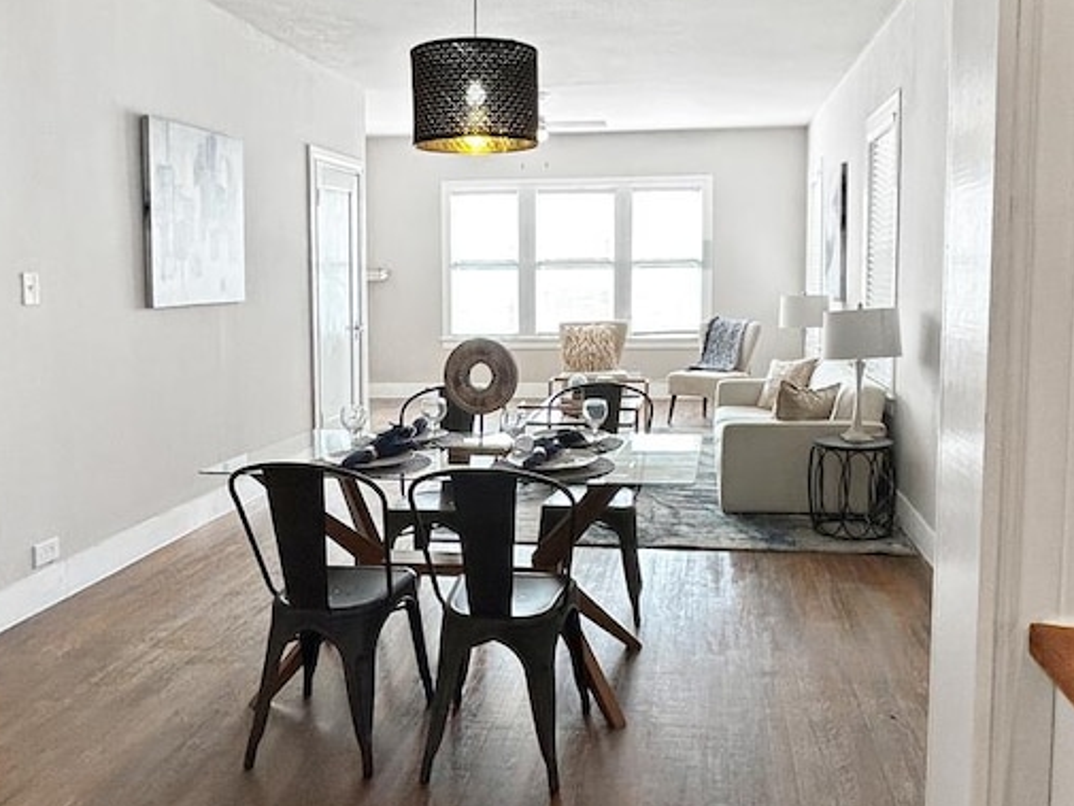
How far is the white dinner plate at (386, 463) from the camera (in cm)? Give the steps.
Edge pixels: (341, 463), (432, 460)
Actual span ≈ 27.7 cm
Apparent span = √((432 - 341)² + (463 - 460)²) = 91 px
Focal length ≈ 1660 px
Depth = focal length · actual span / apparent span = 1660 · 27.7 / 91 = 505.3 cm
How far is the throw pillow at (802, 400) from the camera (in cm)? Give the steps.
Edge pixels: (774, 399), (837, 399)
Actual span ≈ 32.4 cm
Apparent span = 837 - 774 = 63 px
Depth = focal length · actual span / apparent span = 1660 · 32.4 / 63 = 853.7 cm
